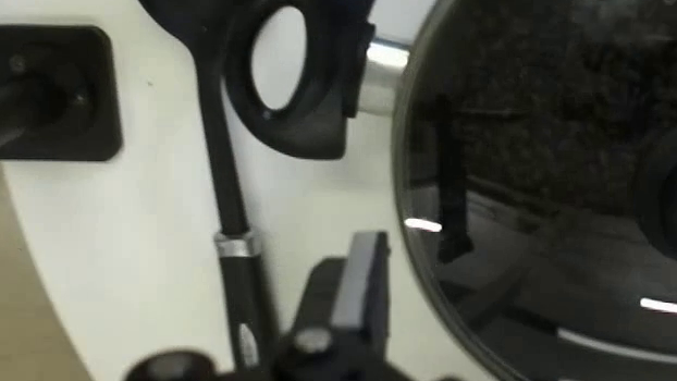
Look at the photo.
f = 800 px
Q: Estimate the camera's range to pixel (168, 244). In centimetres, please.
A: 49.1
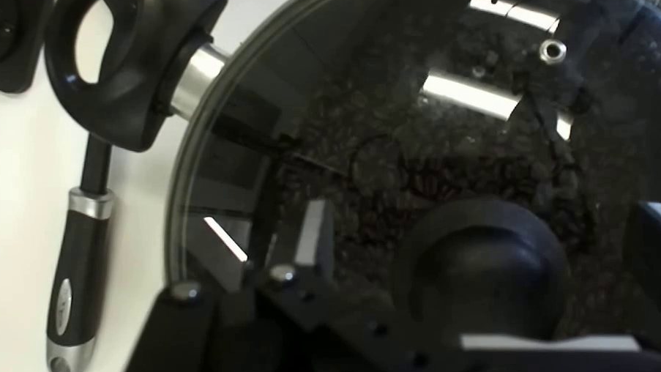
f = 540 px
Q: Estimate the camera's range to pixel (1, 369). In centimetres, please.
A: 38.8
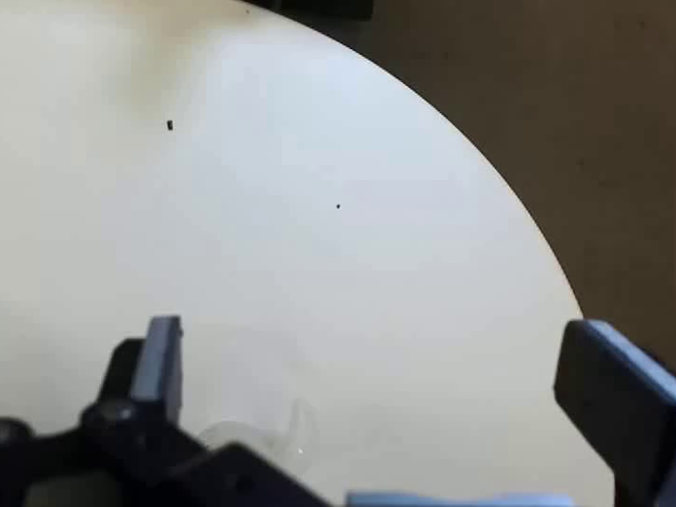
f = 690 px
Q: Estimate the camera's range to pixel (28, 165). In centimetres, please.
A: 49.9
